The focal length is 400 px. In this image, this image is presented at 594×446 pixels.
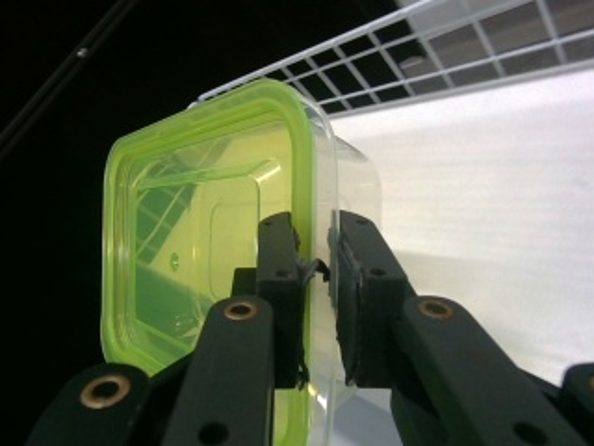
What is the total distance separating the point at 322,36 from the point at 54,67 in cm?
78.2

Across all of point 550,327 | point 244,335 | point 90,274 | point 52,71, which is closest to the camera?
point 244,335

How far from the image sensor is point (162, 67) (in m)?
1.157

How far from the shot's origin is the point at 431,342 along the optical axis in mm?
62

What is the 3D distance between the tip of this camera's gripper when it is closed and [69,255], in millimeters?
1149

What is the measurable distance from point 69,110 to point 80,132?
0.061 m

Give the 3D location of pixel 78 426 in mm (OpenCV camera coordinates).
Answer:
(-27, 25, 48)

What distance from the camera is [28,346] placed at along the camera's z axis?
103.6 centimetres

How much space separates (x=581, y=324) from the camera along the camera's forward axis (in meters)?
0.285

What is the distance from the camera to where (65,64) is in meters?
0.999

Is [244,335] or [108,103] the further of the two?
[108,103]

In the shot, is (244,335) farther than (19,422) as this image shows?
No

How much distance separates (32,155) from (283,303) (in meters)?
1.137

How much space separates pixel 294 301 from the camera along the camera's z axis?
0.079 meters

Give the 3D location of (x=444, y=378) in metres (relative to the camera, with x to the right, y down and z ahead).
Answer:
(0.020, 0.021, 0.055)

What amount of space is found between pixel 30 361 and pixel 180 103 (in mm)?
836

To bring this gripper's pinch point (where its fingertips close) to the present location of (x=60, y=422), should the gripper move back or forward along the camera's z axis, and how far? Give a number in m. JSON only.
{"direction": "back", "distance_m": 0.064}

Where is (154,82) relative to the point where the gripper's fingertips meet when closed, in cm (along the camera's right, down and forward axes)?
(-41.6, -41.3, 103.6)

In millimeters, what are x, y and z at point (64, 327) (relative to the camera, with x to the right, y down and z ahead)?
(-646, 291, 1084)

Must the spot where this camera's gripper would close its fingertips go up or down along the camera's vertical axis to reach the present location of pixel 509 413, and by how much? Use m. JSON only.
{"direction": "down", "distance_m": 0.016}

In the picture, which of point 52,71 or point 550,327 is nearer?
point 550,327

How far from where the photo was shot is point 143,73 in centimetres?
112.5

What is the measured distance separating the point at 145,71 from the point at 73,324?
2.438 feet

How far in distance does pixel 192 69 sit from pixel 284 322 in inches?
50.16

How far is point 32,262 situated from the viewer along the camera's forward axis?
101.7 cm

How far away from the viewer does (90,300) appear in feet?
3.668

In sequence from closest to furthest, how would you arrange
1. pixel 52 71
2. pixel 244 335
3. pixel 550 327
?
1. pixel 244 335
2. pixel 550 327
3. pixel 52 71
